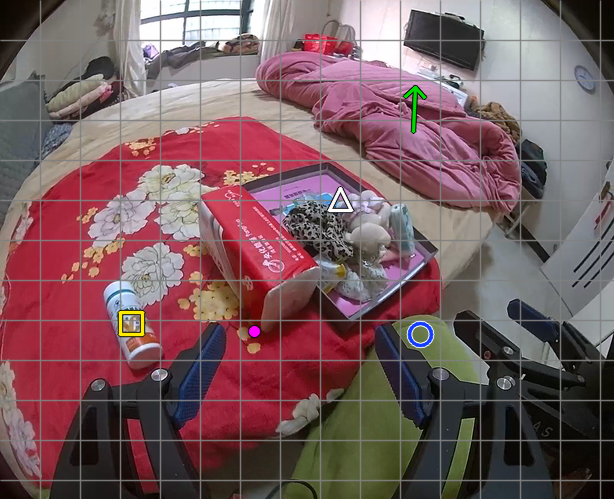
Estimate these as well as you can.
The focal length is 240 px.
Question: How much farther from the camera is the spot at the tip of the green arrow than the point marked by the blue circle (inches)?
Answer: 16.1 inches.

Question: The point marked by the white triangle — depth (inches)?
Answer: 18.2 inches.

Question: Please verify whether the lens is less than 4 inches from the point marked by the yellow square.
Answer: No.

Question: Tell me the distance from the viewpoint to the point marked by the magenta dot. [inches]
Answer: 10.9 inches.

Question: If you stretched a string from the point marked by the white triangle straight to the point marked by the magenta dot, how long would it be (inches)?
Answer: 12.3 inches.

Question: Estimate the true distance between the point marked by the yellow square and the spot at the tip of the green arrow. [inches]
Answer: 43.4 inches.

